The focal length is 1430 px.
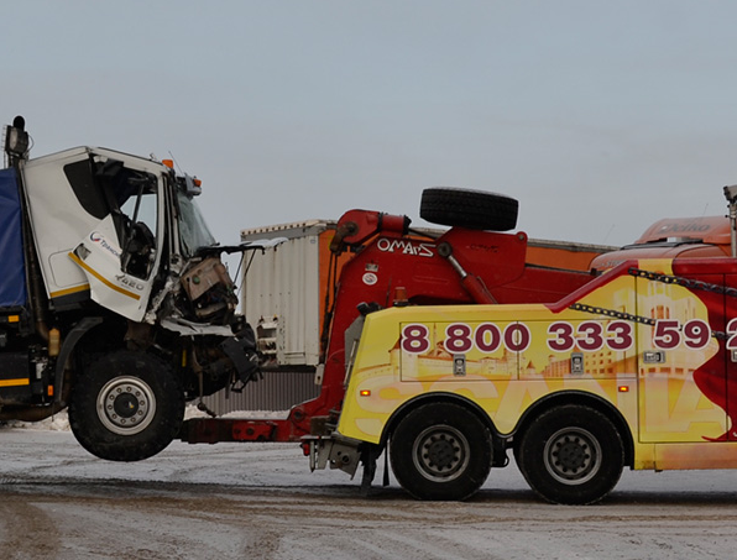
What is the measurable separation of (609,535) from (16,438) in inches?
796

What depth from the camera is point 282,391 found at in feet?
113

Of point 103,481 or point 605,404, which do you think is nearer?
point 605,404

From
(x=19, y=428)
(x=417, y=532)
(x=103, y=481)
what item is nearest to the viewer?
(x=417, y=532)

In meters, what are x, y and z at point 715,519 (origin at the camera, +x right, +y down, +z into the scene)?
(3.10, 2.14, 12.61)

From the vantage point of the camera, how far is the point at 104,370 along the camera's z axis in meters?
14.9

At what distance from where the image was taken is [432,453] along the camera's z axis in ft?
46.5

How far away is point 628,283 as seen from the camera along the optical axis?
45.2 ft

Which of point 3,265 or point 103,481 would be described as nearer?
point 3,265

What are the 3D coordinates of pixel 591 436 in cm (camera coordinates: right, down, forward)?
(217, 153, 1379)

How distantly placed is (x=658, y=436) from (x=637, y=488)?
2.52 metres

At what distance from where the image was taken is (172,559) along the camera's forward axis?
10496mm

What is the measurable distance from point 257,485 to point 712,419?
5.97 meters

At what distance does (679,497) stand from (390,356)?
3.49 metres

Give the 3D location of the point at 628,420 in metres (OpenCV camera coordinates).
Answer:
(2.51, 1.36, 13.67)

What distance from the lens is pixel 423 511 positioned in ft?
44.2

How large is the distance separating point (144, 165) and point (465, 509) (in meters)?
5.00

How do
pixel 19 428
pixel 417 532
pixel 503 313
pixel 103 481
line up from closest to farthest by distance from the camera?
pixel 417 532, pixel 503 313, pixel 103 481, pixel 19 428

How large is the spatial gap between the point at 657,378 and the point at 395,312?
2652 mm

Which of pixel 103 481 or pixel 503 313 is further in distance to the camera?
pixel 103 481

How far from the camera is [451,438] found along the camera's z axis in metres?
14.1

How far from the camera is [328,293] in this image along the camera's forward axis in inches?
594

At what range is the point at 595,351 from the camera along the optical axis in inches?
541
